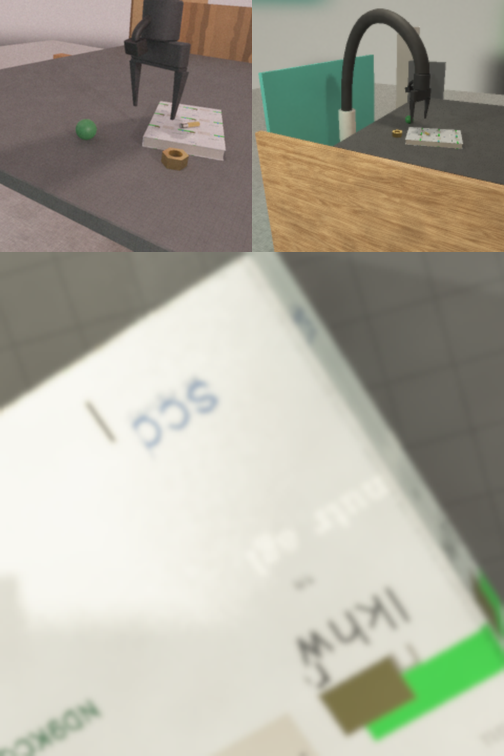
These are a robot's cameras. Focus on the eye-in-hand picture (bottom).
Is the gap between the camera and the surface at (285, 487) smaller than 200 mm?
yes
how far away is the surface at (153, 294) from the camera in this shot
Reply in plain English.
170 mm, roughly.
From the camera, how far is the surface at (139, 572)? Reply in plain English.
Maybe 160 mm.
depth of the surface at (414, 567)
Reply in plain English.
Approximately 155 mm.
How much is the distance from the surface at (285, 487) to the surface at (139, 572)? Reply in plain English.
~22 mm
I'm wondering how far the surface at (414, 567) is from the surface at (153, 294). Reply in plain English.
52 mm or so.
